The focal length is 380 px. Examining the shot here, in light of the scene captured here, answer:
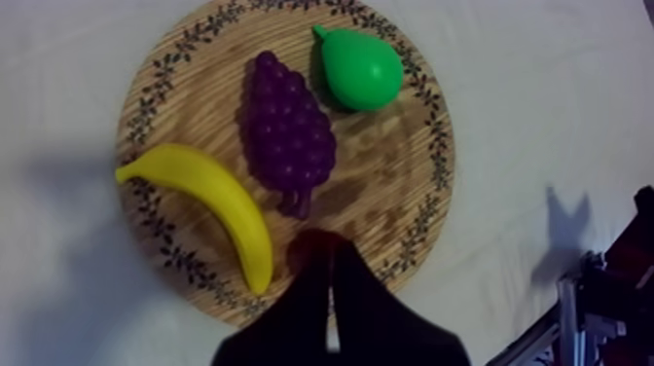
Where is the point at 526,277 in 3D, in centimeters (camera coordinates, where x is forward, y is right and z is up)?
(44.4, 26.8, -12.4)

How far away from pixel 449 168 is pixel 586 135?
30.9 centimetres

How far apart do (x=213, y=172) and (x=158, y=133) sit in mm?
71

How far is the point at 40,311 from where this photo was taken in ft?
0.877

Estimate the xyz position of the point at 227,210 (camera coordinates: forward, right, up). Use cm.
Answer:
(29.6, -8.0, -2.0)

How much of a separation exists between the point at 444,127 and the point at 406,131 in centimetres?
4.9

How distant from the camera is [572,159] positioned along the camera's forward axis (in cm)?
48.5

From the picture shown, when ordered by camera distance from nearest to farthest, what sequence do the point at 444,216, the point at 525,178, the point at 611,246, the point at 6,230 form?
the point at 6,230
the point at 444,216
the point at 525,178
the point at 611,246

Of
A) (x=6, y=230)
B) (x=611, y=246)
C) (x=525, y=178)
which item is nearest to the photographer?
(x=6, y=230)

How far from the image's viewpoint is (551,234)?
46.3 centimetres

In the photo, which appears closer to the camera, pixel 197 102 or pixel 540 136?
pixel 197 102

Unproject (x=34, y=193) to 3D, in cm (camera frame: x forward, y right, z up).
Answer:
(27.5, -27.4, -0.7)

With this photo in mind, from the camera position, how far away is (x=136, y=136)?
30.1 cm

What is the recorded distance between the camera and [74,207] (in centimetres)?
28.9

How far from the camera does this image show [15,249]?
26.3cm

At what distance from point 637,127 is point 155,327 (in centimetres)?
87.7

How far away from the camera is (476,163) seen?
423 mm

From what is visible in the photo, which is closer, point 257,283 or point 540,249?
point 257,283

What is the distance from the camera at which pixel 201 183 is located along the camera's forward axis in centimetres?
29.1

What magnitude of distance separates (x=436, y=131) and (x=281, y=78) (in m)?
0.182

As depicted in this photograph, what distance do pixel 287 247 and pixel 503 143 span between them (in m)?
0.297

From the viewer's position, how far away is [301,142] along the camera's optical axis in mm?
308

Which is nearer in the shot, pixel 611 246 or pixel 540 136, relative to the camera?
pixel 540 136
